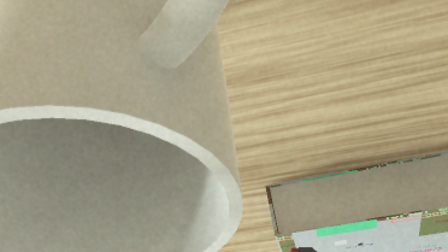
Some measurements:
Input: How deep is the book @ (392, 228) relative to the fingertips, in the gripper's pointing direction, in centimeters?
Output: 7 cm.
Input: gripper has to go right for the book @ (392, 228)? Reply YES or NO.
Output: YES.
